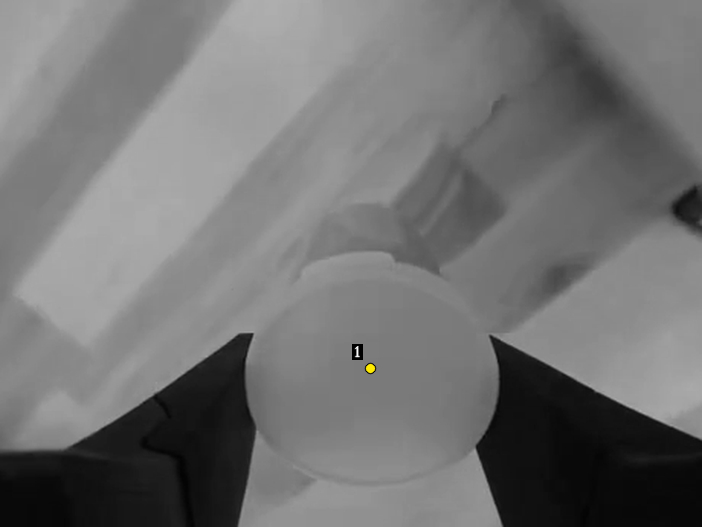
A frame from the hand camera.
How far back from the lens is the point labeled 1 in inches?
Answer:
3.3 inches
